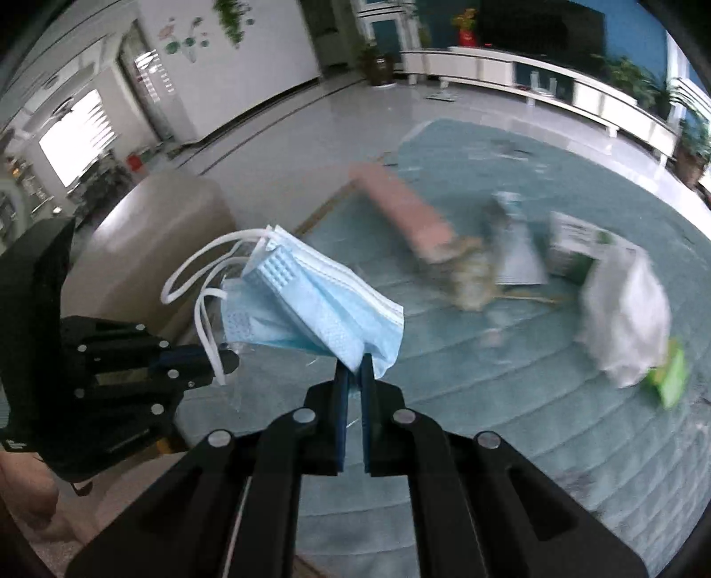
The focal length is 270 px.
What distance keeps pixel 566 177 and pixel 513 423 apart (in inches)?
14.39

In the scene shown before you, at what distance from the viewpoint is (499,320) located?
0.673 feet

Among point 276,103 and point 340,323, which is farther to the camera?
point 276,103

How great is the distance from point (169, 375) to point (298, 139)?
1998 mm

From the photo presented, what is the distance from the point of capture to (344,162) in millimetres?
1340

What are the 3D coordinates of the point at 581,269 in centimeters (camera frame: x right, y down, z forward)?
(21.0, -2.5, 18.9)

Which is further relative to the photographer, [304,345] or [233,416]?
[233,416]

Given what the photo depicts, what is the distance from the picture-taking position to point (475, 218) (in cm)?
27.4

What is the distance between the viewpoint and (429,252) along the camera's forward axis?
0.232 m

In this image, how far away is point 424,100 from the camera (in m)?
1.789

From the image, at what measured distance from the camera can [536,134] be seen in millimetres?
1265

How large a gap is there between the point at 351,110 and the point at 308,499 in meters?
2.414

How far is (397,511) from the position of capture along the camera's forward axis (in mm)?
141

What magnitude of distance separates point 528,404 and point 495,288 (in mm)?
106

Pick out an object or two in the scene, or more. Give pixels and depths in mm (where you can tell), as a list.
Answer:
- beige armchair (155,236): 632 mm
- white plastic bag (622,320)
- green-and-white carton (573,249): 182 mm
- pink box (400,210): 253 mm
- green packet (670,373)

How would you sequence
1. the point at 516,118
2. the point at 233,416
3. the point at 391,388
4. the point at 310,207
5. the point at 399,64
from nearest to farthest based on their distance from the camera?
the point at 391,388 → the point at 233,416 → the point at 310,207 → the point at 516,118 → the point at 399,64

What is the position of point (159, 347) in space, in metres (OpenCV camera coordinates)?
(-0.129, 0.034, 0.142)

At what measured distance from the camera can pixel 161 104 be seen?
2.071 m
